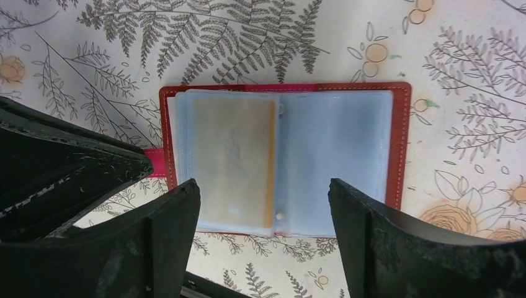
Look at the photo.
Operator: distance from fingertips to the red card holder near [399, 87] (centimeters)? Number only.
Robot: 10.1
